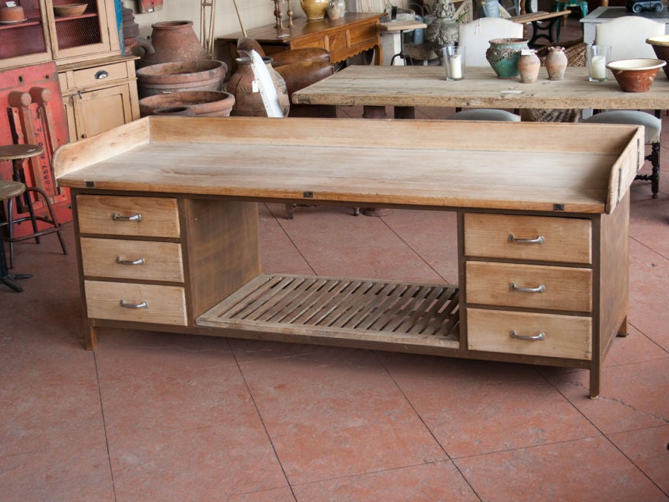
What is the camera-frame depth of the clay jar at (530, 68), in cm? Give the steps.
Opposite edges: (529, 48), (529, 83)
Actual span across the view: about 19.4 cm
Apparent span = 83 - 48 = 35 px
Focal length: about 940 px
Distance = focal length * actual span / apparent span = 940 * 19.4 / 35 = 521.0 cm
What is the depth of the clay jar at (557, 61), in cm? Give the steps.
Opposite edges: (556, 46), (556, 80)
Actual span across the view: about 19.4 cm
Apparent span = 80 - 46 = 34 px
Distance = focal length * actual span / apparent span = 940 * 19.4 / 34 = 536.4 cm
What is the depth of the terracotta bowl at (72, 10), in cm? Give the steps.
Opposite edges: (54, 12), (86, 8)
Actual span across the view: about 20.4 cm
Apparent span = sqrt((86 - 54)^2 + (12 - 8)^2) = 32 px
Distance = focal length * actual span / apparent span = 940 * 20.4 / 32 = 599.2 cm
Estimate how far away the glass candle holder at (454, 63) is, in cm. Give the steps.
Opposite edges: (452, 45), (454, 80)
Actual span across the view: about 20.5 cm
Apparent span = sqrt((454 - 452)^2 + (80 - 45)^2) = 35 px
Distance = focal length * actual span / apparent span = 940 * 20.5 / 35 = 550.6 cm
